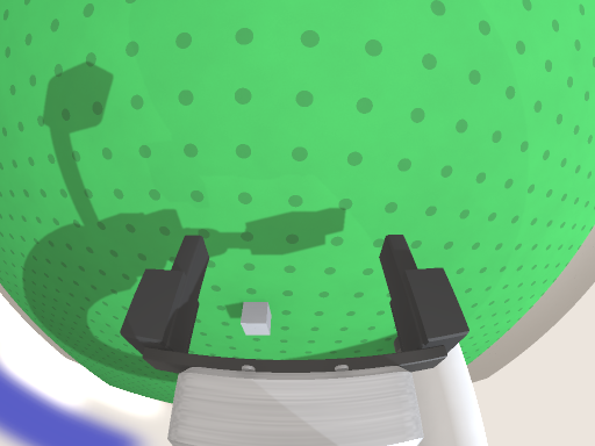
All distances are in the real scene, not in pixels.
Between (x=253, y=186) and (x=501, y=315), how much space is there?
38.8 centimetres

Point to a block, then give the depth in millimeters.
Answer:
(256, 318), 223 millimeters

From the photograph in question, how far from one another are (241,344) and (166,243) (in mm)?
175

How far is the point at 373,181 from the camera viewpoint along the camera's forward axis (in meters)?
0.159

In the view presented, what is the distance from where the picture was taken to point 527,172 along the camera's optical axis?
0.149 m

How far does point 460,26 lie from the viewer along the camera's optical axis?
95 millimetres

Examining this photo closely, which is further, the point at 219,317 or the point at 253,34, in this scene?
the point at 219,317

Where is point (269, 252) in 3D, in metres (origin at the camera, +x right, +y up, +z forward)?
(-0.022, -0.022, 0.197)

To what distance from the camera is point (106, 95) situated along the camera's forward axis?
11.7cm

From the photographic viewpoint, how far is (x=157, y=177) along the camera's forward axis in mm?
155

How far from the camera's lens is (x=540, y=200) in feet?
0.541

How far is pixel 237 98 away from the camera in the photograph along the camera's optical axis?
0.127 meters

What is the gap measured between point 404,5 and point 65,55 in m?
0.202

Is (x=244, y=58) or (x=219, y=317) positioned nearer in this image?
(x=244, y=58)

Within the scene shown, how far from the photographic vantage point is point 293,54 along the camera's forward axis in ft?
0.370

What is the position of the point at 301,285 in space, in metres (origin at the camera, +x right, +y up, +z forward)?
(0.004, -0.054, 0.222)

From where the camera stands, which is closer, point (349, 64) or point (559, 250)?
point (349, 64)

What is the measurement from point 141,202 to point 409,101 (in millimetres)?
188
